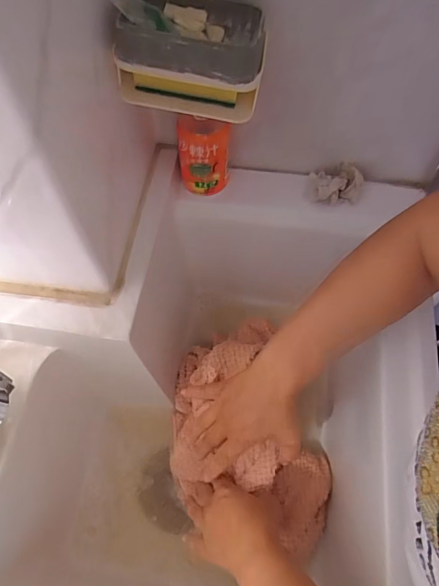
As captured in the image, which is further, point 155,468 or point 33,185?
point 155,468

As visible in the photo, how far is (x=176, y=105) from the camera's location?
40.0 cm

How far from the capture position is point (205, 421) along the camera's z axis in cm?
48.4

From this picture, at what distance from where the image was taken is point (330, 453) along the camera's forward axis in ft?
1.825

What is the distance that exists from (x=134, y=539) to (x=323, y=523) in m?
0.236

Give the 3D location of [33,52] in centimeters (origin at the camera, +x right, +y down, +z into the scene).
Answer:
(-13.0, -16.7, 29.5)

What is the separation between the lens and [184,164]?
1.669ft

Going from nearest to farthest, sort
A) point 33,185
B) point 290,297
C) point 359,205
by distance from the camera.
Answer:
1. point 33,185
2. point 359,205
3. point 290,297

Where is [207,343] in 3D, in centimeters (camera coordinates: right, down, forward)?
(-1.9, 8.1, 68.2)

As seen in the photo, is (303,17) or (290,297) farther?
(290,297)

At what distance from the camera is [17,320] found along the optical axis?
450 mm

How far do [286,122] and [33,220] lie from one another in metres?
0.312

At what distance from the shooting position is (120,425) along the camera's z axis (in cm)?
56.9

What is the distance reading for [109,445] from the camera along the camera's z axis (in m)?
0.560

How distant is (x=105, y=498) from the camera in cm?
54.5

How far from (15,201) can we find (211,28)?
0.751 feet

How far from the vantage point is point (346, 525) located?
49.7 cm

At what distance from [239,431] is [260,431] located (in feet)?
0.075

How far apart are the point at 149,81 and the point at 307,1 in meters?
0.157

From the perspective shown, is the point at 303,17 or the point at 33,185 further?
the point at 303,17

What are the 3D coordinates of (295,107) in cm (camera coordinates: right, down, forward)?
(8.6, -21.2, 48.7)

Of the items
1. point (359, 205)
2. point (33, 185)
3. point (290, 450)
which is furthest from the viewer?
point (359, 205)

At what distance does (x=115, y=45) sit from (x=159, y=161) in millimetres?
215
